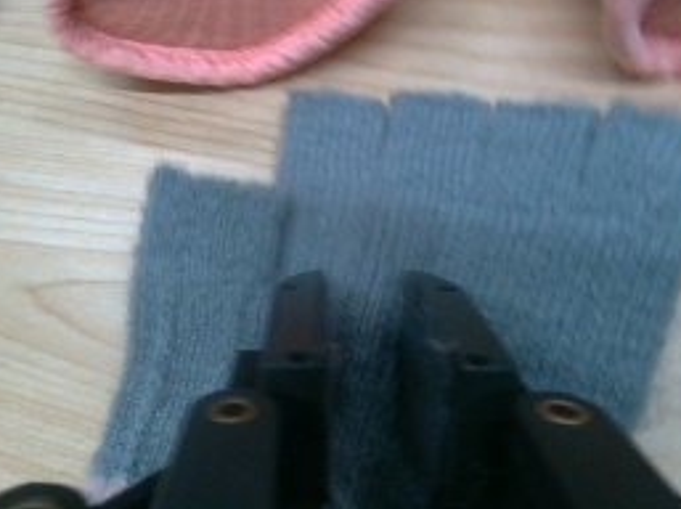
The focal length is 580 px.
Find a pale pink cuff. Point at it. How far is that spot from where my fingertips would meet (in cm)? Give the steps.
Where the fingertips would meet: at (352, 330), depth ≈ 11.2 cm
Pale pink cuff: at (184, 30), depth ≈ 15.0 cm
Forward = object depth - fingertip depth = 15.0 - 11.2 = 3.8 cm
Right of the fingertips ≈ -4.1 cm
Down from the fingertips ≈ -7.6 cm
Straight-line distance = sqrt(forward^2 + right^2 + down^2) = sqrt(3.8^2 + (-4.1)^2 + (-7.6)^2) = 9.4 cm
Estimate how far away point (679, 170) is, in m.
0.105
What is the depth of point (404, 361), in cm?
9.2
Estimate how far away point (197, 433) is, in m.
0.064
